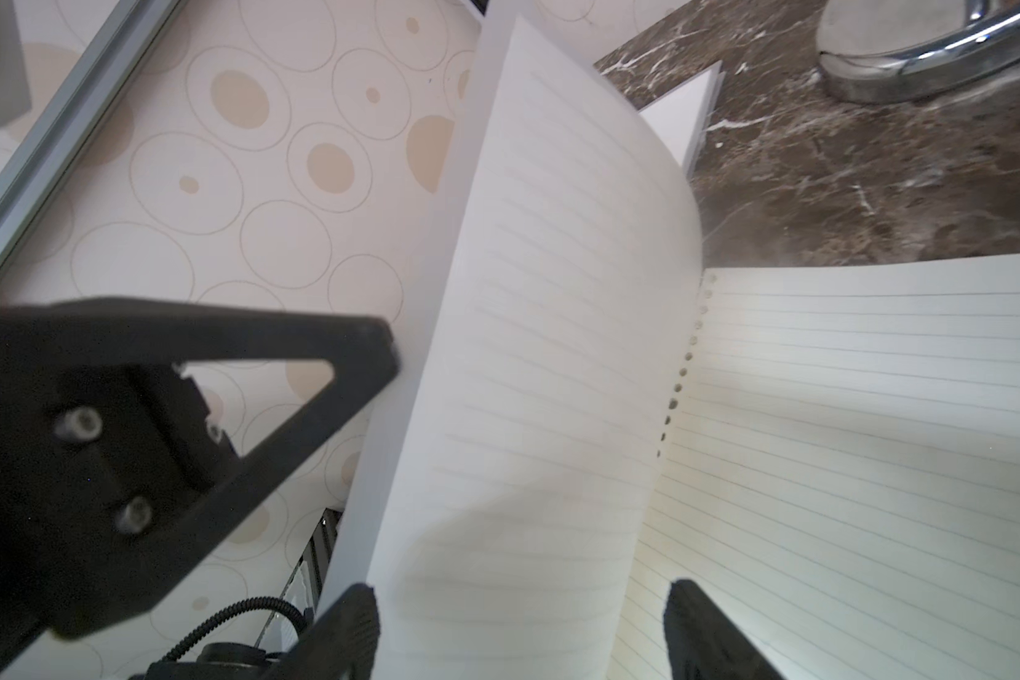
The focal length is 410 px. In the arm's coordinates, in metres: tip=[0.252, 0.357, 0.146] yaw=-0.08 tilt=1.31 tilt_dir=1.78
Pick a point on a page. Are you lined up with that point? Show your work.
Page: pixel (882, 503)
Spot straight below the gripper: (770, 668)
Error right in the picture: about 0.060 m
Error up in the picture: about 0.045 m
Picture right, in the arm's axes = (cos(yaw), sin(yaw)) = (cos(-0.08), sin(-0.08)) = (0.997, -0.080)
Picture up, in the arm's axes = (-sin(yaw), cos(yaw)) = (0.080, 0.997)
Move = error right * picture right + error up * picture up = 0.060 * (0.997, -0.080) + 0.045 * (0.080, 0.997) = (0.063, 0.040) m
Goal = tip + move = (0.252, 0.357) + (0.063, 0.040) = (0.315, 0.397) m
Distance to move = sqrt(0.063^2 + 0.040^2) = 0.075 m
Lined up (within 0.02 m)? 0.075 >= 0.02, so no
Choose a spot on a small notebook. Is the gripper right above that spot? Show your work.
Small notebook: pixel (833, 442)
Spot straight below the gripper: (770, 668)
Error right in the picture: about 0.054 m
Error up in the picture: about 0.073 m
Picture right, in the arm's axes = (cos(yaw), sin(yaw)) = (cos(-0.08), sin(-0.08)) = (0.997, -0.080)
Picture up, in the arm's axes = (-sin(yaw), cos(yaw)) = (0.080, 0.997)
Move = error right * picture right + error up * picture up = 0.054 * (0.997, -0.080) + 0.073 * (0.080, 0.997) = (0.060, 0.068) m
Goal = tip + move = (0.252, 0.357) + (0.060, 0.068) = (0.312, 0.425) m
Distance to move = sqrt(0.060^2 + 0.068^2) = 0.091 m
Lined up (within 0.02 m)? 0.091 >= 0.02, so no
